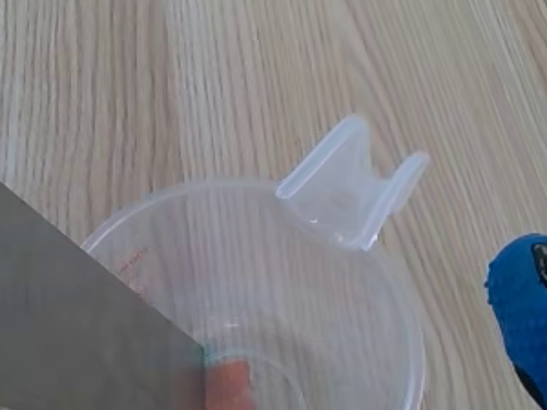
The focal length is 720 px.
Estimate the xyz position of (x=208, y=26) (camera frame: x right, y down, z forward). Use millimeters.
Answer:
(-31, -84, 342)

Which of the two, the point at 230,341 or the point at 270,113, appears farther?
the point at 270,113

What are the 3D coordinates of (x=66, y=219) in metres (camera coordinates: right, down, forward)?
(-0.085, 0.006, 0.293)

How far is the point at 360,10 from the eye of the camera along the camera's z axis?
34.9 cm

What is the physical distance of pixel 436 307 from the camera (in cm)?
27.8

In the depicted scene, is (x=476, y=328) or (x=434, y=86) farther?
(x=434, y=86)

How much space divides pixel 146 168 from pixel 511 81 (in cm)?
17.0

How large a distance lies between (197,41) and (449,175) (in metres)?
0.132

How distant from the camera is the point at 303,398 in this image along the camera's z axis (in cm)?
25.6

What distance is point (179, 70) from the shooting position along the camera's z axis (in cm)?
33.0

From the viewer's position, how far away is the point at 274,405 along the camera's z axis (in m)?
0.255

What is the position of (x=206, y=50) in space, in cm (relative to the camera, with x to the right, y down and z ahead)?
(-3.1, -7.2, 33.6)

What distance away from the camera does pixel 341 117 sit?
0.319 meters

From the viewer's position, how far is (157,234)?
7.90 inches

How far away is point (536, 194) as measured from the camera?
0.302 meters

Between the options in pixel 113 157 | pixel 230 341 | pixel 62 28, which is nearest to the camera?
pixel 230 341

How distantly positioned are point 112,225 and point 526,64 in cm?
23.1

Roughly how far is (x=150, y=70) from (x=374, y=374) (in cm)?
19.5

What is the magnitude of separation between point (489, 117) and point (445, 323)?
0.331ft

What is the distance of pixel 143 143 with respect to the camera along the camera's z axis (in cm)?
31.1

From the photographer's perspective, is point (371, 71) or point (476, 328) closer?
point (476, 328)

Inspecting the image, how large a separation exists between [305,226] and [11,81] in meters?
0.190

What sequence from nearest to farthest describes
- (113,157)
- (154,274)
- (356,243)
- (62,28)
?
(356,243) → (154,274) → (113,157) → (62,28)
